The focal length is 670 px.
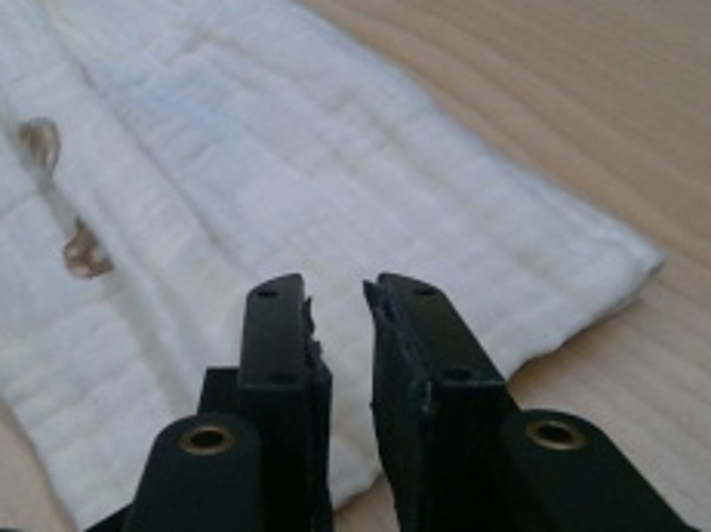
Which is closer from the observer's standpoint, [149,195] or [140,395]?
[140,395]

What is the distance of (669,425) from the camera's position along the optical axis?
0.495 ft

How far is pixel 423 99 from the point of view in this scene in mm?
210

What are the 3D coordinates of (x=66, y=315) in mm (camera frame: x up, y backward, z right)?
(-13, -167, -75)

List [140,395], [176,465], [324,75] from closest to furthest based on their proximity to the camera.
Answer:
[176,465]
[140,395]
[324,75]

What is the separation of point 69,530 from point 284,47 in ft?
0.539

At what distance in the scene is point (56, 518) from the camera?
0.134 m

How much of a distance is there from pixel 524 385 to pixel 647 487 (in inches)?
3.58

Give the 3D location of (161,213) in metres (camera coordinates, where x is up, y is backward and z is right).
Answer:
(0.014, -0.180, -0.053)

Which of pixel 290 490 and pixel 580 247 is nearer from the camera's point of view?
pixel 290 490

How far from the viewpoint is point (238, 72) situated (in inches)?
8.63

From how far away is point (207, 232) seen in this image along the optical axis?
178 millimetres

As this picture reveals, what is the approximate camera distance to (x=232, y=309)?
6.42 inches

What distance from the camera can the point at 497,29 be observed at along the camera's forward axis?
22.9 centimetres

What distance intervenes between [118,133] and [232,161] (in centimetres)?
3.6

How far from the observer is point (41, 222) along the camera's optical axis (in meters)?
0.185

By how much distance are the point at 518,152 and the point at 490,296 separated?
5.2cm

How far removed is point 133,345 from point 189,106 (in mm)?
87

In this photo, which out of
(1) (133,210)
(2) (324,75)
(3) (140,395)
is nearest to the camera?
(3) (140,395)

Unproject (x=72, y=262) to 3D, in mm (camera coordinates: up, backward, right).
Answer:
(1, -177, -78)

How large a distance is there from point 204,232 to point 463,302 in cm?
7.0

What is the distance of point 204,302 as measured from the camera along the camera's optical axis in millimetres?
164

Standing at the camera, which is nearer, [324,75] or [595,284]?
[595,284]
